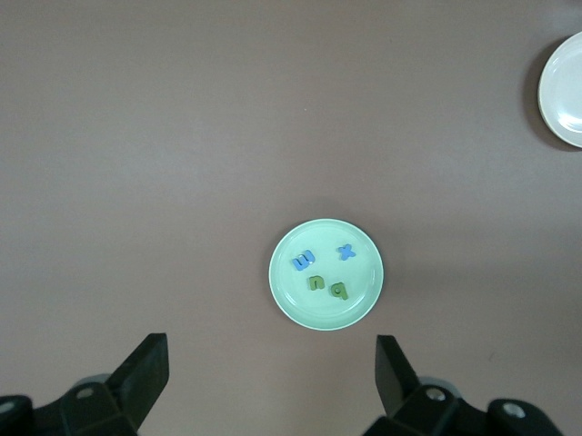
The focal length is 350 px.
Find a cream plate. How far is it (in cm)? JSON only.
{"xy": [564, 90], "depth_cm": 59.7}
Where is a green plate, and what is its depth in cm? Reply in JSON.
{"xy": [364, 304], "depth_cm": 63.0}
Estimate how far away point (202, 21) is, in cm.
60.2
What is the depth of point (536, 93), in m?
0.610
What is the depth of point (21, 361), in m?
0.663
